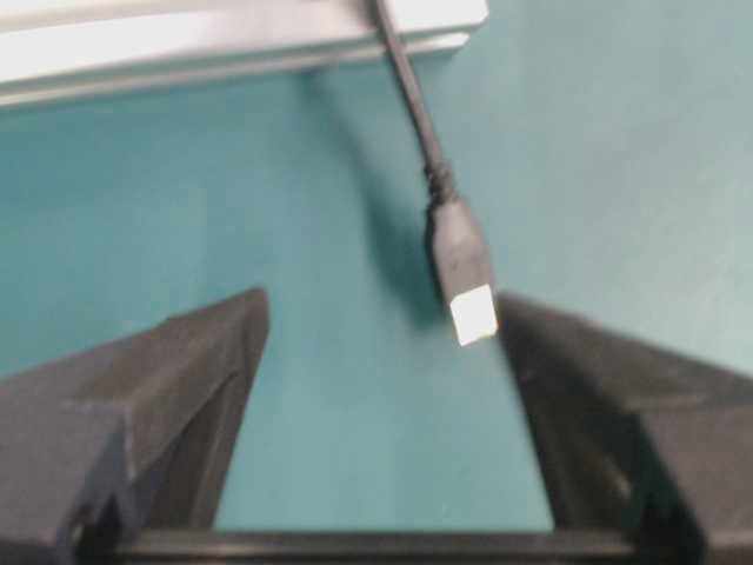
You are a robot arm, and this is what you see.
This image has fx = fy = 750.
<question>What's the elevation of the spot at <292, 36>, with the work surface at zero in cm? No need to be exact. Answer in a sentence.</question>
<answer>The spot at <292, 36> is 3 centimetres above the work surface.</answer>
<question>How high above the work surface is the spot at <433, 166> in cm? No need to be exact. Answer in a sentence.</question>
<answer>The spot at <433, 166> is 3 centimetres above the work surface.</answer>
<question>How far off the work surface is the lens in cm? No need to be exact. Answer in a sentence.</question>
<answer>The lens's height over the work surface is 23 centimetres.</answer>
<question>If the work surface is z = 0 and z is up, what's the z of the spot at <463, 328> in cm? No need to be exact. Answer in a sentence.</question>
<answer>Measured up from the work surface, the spot at <463, 328> is at 2 centimetres.</answer>
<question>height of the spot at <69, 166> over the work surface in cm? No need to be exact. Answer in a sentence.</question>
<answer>Measured up from the work surface, the spot at <69, 166> is at 0 centimetres.</answer>
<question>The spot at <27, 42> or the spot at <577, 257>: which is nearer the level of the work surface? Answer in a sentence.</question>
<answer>The one that's lower is the spot at <577, 257>.</answer>
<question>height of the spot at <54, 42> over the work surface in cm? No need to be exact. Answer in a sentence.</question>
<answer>Measured up from the work surface, the spot at <54, 42> is at 3 centimetres.</answer>
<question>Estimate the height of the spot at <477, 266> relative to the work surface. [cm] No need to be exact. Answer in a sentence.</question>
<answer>Measured up from the work surface, the spot at <477, 266> is at 2 centimetres.</answer>
